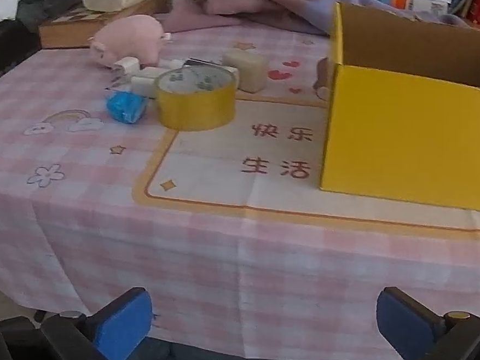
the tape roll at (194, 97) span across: 0.08 meters
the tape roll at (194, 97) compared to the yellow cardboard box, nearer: The yellow cardboard box
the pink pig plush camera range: 0.51 meters
